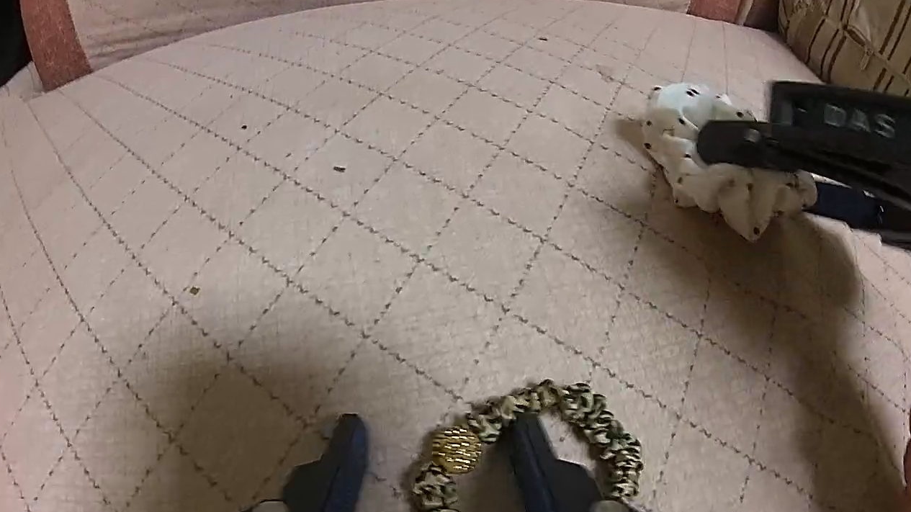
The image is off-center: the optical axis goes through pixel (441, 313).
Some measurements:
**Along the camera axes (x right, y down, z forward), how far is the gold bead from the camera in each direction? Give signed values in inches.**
(0.1, 1.5, 4.7)

